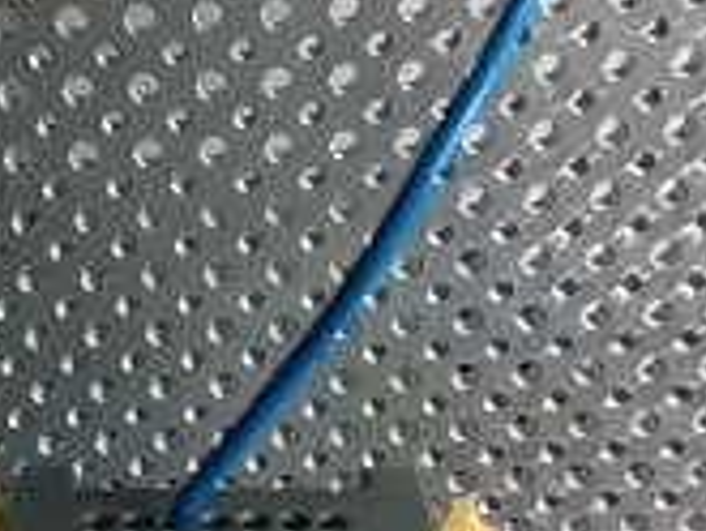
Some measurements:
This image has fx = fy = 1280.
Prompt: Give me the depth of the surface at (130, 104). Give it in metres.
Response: That's 0.386 m.

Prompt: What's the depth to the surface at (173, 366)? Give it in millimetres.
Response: 419 mm.

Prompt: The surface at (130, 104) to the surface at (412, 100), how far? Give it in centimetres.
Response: It comes to 8.5 cm.

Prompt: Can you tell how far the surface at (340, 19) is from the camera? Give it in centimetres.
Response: Roughly 38.6 cm from the viewpoint.

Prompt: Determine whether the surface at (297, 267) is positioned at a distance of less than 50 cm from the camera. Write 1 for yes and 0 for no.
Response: 1

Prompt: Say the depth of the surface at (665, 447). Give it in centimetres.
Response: Depth: 44.9 cm.

